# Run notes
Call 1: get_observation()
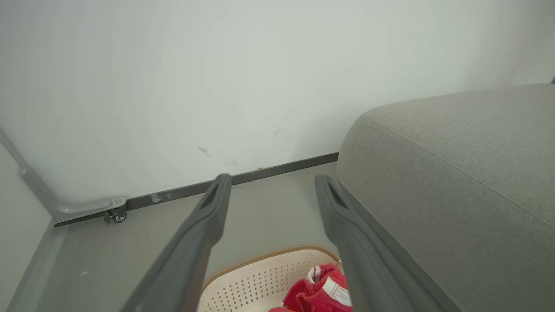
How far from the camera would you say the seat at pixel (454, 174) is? Close to 0.371 meters.
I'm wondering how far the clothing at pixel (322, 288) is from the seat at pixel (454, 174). Looks like 0.305 meters.
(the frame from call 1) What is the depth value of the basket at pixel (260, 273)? Its depth is about 0.440 meters.
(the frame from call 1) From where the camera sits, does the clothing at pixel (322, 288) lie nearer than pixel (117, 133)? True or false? True.
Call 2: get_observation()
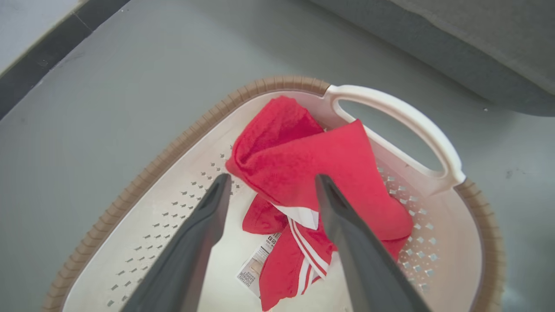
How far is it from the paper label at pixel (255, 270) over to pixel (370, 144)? It comes to 0.224 meters.
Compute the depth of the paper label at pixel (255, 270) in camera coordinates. Looks like 0.283 meters.
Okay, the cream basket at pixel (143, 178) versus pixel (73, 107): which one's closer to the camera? The cream basket at pixel (143, 178) is nearer the lens.
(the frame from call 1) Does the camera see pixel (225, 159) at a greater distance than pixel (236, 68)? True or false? True.
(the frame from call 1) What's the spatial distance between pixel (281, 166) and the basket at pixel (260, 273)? Around 0.495 meters, point to point.
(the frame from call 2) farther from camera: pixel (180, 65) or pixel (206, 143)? Probably pixel (180, 65).
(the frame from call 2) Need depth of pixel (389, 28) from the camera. The camera is 0.277 meters from pixel (389, 28).
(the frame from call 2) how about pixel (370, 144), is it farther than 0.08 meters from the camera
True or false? True.
